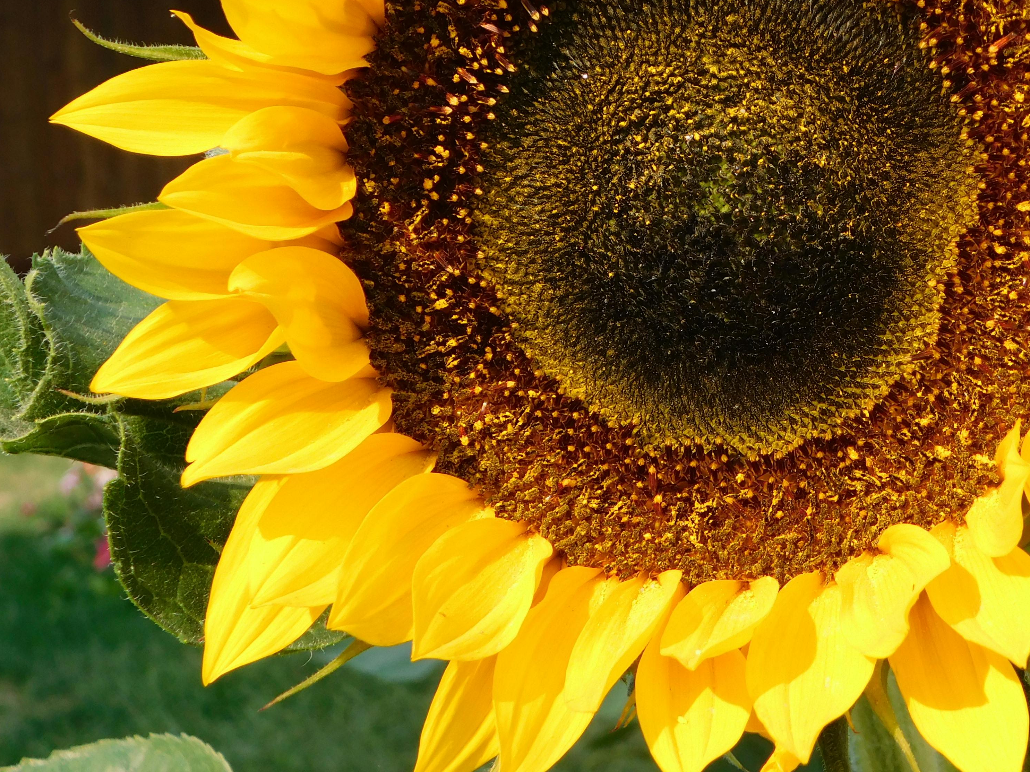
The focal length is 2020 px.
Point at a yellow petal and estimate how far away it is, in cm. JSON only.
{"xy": [188, 106], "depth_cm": 37.8}
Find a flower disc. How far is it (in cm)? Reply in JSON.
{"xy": [731, 188], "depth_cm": 38.7}
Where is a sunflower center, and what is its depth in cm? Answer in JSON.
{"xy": [724, 196], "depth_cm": 38.7}
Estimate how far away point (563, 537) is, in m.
0.407
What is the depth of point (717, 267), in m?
0.393
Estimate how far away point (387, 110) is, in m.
0.409
